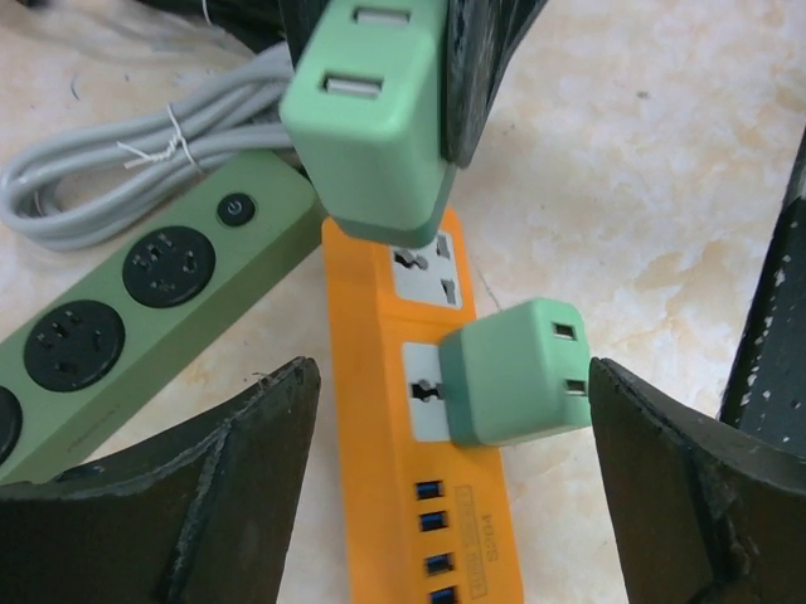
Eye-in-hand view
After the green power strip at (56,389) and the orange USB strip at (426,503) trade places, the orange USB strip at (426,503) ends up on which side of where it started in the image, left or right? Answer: left
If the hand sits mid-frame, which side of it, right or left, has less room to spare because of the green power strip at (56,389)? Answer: left
